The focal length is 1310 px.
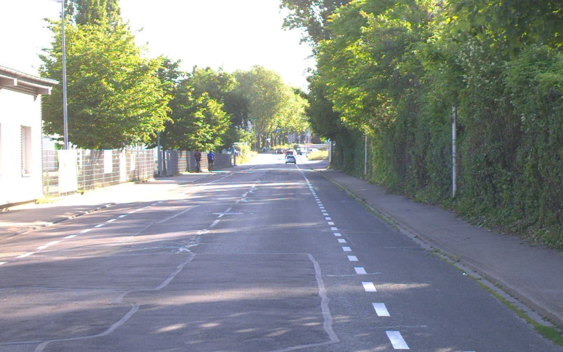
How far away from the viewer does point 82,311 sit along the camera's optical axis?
41.8ft

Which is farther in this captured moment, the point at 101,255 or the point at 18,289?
the point at 101,255

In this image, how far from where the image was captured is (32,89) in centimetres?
3758

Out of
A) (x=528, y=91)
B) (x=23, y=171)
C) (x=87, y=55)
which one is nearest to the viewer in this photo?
(x=528, y=91)

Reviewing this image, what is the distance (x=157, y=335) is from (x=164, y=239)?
515 inches

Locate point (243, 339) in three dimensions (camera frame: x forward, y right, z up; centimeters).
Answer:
(1084, -32, -134)

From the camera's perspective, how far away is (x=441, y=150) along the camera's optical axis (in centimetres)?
3623

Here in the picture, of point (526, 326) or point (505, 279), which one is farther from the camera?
point (505, 279)

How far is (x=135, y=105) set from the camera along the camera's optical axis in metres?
58.4

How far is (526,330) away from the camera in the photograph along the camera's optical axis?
11748mm

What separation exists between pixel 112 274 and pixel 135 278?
0.83 metres

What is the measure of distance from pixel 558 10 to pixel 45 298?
7309 millimetres

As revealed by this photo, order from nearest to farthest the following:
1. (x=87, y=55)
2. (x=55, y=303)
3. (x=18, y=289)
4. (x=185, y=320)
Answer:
(x=185, y=320) → (x=55, y=303) → (x=18, y=289) → (x=87, y=55)

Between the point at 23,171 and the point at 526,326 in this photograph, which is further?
the point at 23,171

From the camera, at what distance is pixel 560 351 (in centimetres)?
1063

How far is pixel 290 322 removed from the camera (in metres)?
11.9

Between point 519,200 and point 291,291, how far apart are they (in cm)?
1149

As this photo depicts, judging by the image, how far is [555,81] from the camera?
72.0 feet

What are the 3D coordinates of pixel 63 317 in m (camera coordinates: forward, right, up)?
(12.34, -2.05, -1.32)

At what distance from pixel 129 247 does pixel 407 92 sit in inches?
869

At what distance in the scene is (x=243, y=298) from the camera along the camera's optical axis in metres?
13.8

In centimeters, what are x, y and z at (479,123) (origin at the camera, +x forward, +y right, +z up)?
(2869, 436, 114)

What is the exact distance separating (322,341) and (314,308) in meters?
2.06
